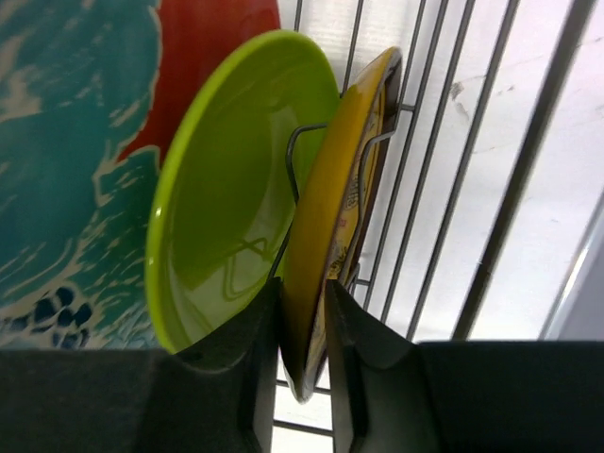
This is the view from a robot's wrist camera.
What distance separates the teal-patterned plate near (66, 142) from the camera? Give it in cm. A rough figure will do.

It's 9 centimeters away.

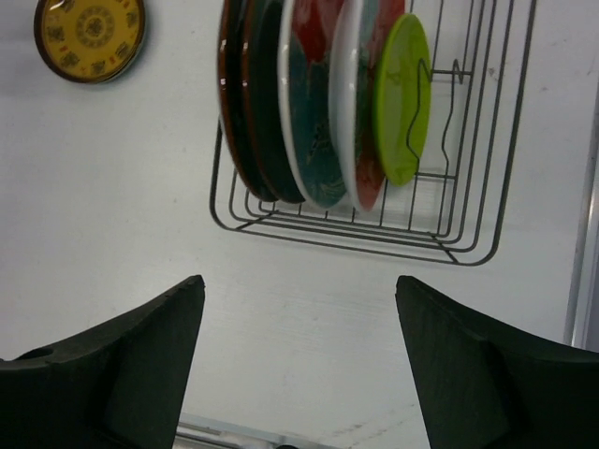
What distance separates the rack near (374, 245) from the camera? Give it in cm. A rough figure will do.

It's 42 centimeters away.

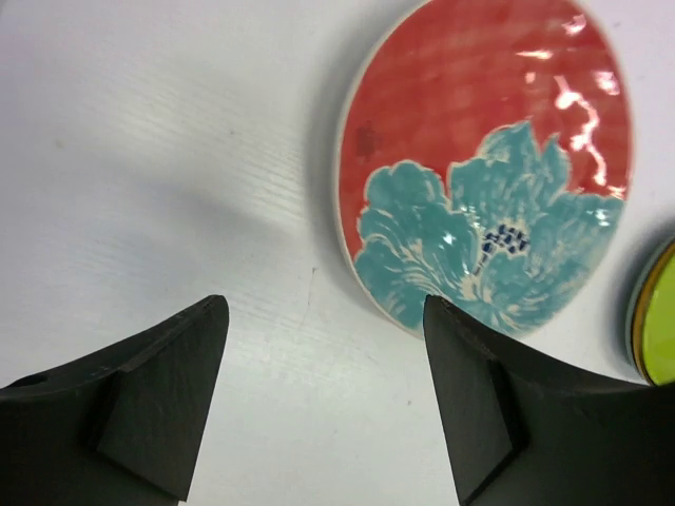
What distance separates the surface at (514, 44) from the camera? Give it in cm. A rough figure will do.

It's 24 centimeters away.

